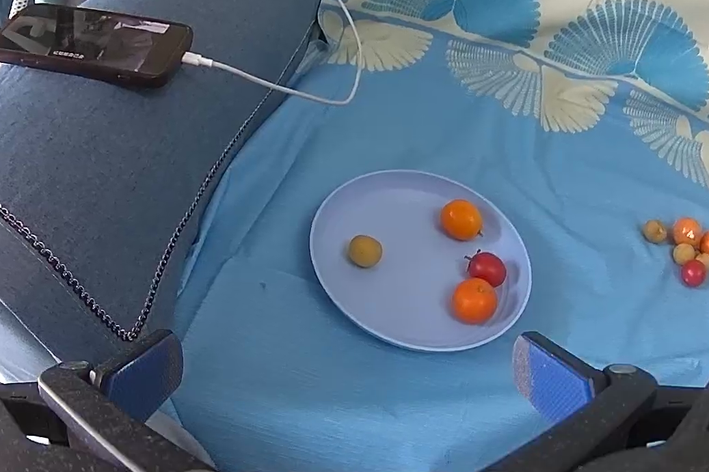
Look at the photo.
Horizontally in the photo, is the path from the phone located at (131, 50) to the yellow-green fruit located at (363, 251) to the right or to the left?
Right
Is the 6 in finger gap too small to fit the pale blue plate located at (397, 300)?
Yes
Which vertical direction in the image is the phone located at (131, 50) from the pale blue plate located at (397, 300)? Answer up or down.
Up
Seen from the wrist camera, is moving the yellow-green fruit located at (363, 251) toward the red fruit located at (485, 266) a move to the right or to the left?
Right
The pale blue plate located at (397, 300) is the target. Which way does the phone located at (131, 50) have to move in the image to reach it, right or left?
Right
